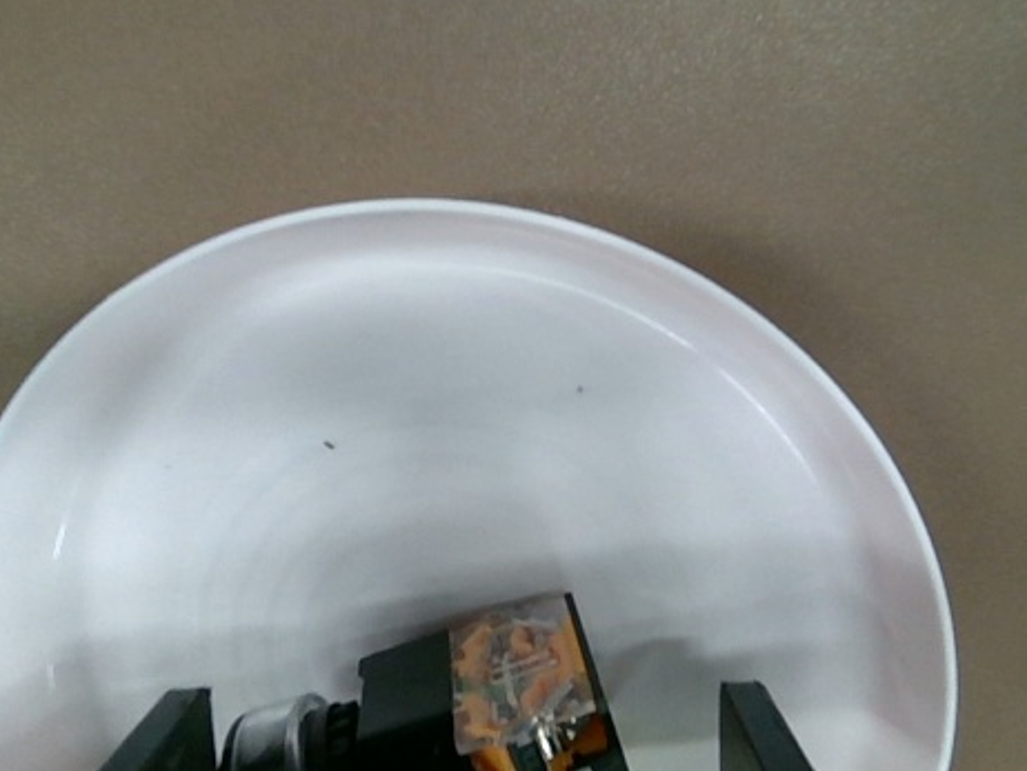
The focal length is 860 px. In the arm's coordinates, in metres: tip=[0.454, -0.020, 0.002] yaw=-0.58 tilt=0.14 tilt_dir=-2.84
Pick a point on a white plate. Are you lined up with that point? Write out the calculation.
White plate: pixel (474, 407)
Spot straight below the gripper: (466, 700)
Gap right in the image ≈ 0.002 m
Gap up in the image ≈ 0.055 m
Image right, in the arm's axes = (cos(yaw), sin(yaw)) = (cos(-0.58), sin(-0.58)) = (0.836, -0.548)
Image up, in the arm's axes = (-sin(yaw), cos(yaw)) = (0.548, 0.836)
Move = gap right × image right + gap up × image up = 0.002 × (0.836, -0.548) + 0.055 × (0.548, 0.836) = (0.032, 0.045) m
Target = tip + move = (0.454, -0.020) + (0.032, 0.045) = (0.486, 0.025) m
Distance to move = √(0.032² + 0.045²) = 0.055 m
Lined up (within 0.02 m)? 0.055 ≥ 0.02, so no
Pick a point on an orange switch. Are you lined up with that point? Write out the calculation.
Orange switch: pixel (452, 741)
Spot straight below the gripper: (466, 700)
Gap right in the image ≈ 0.001 m
Gap up in the image ≈ 0.008 m (measured in the arm's xy plane; from this camera angle, the point appears below the landing spot)
Image right, in the arm's axes = (cos(yaw), sin(yaw)) = (cos(-0.58), sin(-0.58)) = (0.836, -0.548)
Image up, in the arm's axes = (-sin(yaw), cos(yaw)) = (0.548, 0.836)
Move = gap right × image right + gap up × image up = 0.001 × (0.836, -0.548) + 0.008 × (0.548, 0.836) = (0.005, 0.006) m
Target = tip + move = (0.454, -0.020) + (0.005, 0.006) = (0.459, -0.014) m
Distance to move = √(0.005² + 0.006²) = 0.008 m
Lined up (within 0.02 m)? 0.008 < 0.02, so yes
